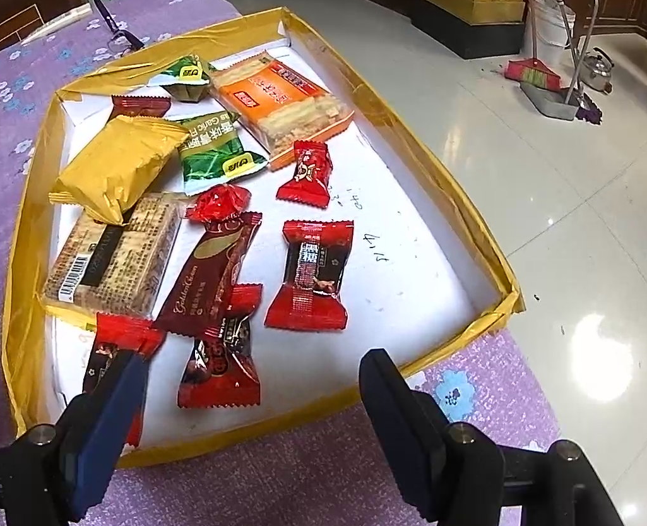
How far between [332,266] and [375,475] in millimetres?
98

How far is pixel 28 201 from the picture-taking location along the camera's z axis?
0.20 m

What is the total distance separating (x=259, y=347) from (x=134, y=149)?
0.13 metres

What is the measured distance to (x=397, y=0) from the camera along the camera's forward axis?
6.719 ft

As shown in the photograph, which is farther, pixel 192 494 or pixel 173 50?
pixel 173 50

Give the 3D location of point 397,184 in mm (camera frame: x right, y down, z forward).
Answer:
(46, -47, 228)

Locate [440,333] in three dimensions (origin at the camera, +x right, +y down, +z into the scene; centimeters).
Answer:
(5.7, 3.3, 17.9)

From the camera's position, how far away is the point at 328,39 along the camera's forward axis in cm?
183.7

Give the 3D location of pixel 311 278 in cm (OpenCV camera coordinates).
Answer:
(-0.6, 0.7, 18.0)

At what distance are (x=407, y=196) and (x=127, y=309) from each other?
0.17m

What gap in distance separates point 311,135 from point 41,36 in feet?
1.91

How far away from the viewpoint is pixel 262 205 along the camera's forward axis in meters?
0.22

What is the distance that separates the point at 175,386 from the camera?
0.553 ft

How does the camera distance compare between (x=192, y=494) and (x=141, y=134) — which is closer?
(x=192, y=494)

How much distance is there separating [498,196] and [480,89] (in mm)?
683

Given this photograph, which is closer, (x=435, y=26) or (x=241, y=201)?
(x=241, y=201)

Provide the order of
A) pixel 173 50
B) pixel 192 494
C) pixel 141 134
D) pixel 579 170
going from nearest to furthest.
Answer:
pixel 192 494 < pixel 141 134 < pixel 173 50 < pixel 579 170

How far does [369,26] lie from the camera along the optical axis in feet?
6.34

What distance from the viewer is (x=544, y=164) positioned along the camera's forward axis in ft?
4.40

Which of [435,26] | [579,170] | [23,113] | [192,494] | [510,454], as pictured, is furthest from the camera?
[435,26]

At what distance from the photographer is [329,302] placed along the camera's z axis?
177 mm

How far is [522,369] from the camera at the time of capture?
177mm

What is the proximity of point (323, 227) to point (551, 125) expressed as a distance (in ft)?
5.80
